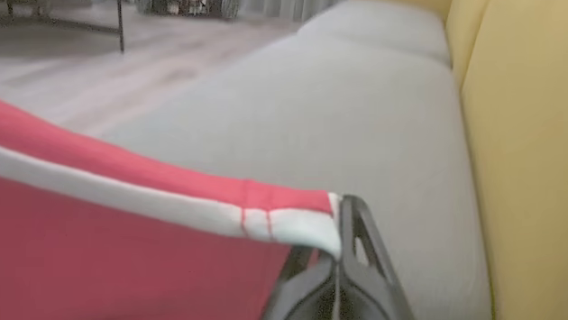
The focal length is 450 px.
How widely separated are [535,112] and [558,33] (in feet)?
0.353

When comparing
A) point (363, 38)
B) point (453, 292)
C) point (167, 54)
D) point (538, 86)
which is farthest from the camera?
point (167, 54)

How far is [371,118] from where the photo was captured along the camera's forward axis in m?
0.768

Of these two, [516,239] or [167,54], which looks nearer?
[516,239]

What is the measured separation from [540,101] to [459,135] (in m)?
0.291

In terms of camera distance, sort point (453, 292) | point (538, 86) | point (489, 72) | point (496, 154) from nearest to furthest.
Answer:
point (453, 292)
point (538, 86)
point (496, 154)
point (489, 72)

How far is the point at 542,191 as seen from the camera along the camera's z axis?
1.451 feet

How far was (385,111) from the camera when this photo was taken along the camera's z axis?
80.8cm

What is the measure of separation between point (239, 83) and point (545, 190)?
582mm

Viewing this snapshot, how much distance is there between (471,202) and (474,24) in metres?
0.935

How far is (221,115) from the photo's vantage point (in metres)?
0.705

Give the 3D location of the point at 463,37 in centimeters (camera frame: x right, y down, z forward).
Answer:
(60.0, -41.1, 144.2)

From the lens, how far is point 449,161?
0.691m

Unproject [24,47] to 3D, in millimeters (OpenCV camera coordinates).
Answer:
(-1154, -503, 2126)

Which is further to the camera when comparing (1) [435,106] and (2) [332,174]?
(1) [435,106]

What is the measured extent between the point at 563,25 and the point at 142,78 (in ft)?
5.580

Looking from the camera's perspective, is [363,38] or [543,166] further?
[363,38]

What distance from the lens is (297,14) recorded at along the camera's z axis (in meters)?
3.609

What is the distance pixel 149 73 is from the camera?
201.8 centimetres

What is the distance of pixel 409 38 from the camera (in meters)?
1.576

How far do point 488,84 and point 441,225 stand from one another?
1.587 feet

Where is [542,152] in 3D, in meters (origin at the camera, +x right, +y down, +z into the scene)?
(0.291, -0.009, 0.473)

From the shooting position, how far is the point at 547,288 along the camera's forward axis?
1.259 ft
